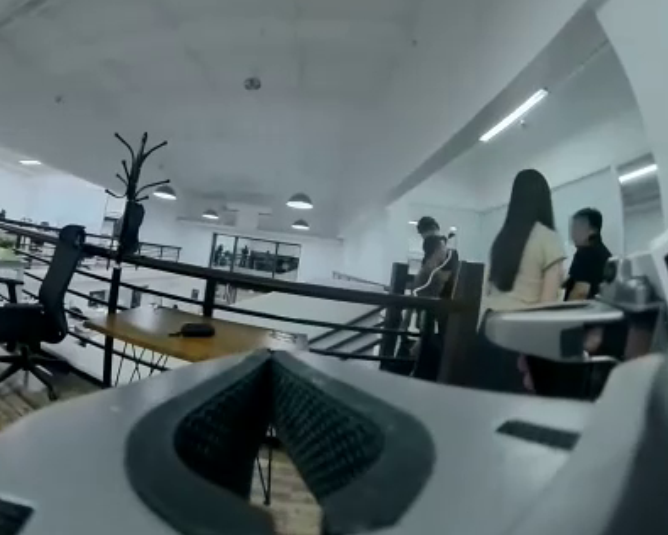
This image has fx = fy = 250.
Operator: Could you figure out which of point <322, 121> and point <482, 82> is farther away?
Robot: point <322, 121>
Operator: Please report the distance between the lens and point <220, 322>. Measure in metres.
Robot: around 1.39 m
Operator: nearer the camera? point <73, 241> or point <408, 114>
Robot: point <73, 241>
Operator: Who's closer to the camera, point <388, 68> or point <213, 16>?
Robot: point <213, 16>
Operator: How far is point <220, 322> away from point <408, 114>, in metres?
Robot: around 2.89 m
